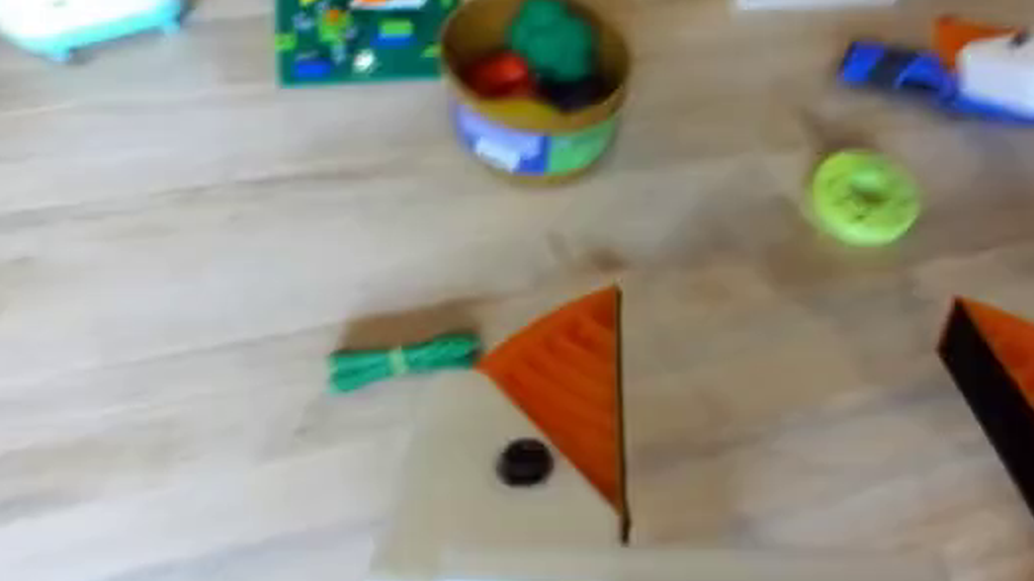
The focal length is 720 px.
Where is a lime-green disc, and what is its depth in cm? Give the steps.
Location: (862, 190)
Edges: (809, 197), (918, 197)
Size in the image = 918 - 809 = 109 px
True size ≈ 9.4 cm
Distance from the camera = focal length × true size / size in the image = 720 × 9.4 / 109 = 62.1 cm
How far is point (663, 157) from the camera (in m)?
0.63
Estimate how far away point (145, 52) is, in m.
0.61
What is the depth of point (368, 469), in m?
0.47
